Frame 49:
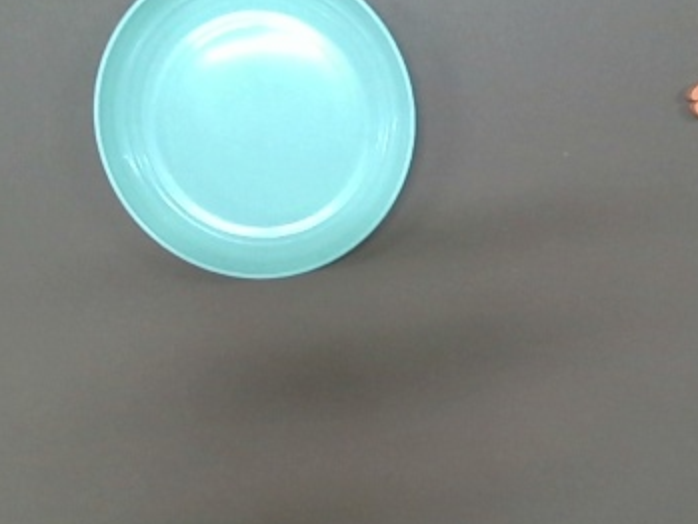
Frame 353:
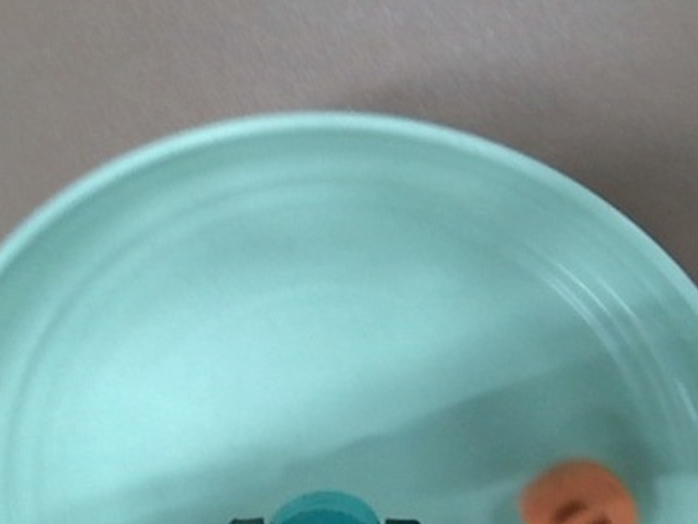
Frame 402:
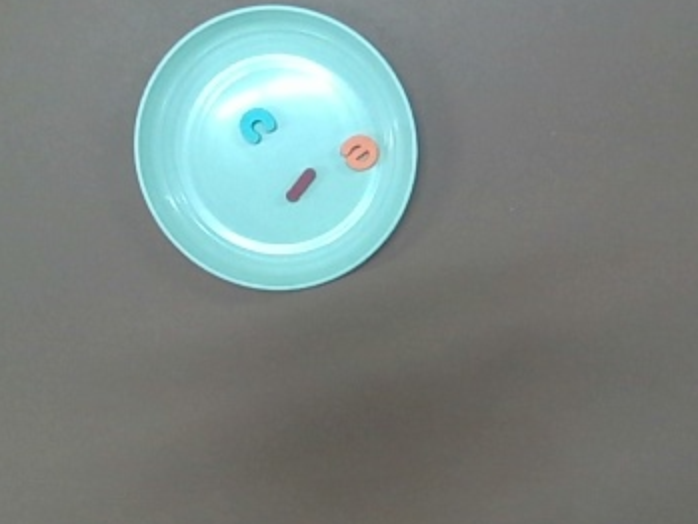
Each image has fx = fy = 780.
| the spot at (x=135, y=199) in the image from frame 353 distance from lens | 17 centimeters |
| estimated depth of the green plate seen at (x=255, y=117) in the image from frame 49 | 50 centimeters |
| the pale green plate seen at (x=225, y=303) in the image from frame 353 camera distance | 18 centimeters |
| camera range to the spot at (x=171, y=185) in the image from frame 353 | 17 centimeters |
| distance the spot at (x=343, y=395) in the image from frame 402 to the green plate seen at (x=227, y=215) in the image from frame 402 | 16 centimeters |
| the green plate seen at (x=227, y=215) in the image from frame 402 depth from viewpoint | 57 centimeters |
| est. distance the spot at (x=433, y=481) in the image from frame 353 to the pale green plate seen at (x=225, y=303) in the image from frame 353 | 7 centimeters |
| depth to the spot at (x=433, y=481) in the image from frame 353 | 19 centimeters |
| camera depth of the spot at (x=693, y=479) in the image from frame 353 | 17 centimeters |
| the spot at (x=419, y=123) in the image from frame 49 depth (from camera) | 50 centimeters |
